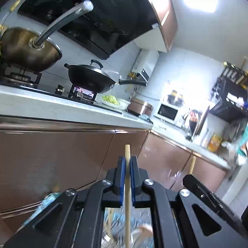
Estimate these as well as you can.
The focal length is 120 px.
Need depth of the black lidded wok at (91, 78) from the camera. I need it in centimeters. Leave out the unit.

57.5

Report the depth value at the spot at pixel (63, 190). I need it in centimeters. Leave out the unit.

38.3

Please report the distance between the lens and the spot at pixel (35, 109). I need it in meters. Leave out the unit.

0.202

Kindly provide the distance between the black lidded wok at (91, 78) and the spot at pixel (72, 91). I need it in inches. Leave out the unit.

5.2

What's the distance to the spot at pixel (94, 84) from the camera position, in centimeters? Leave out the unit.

61.3

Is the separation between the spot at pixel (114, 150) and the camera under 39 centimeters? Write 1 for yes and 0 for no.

0

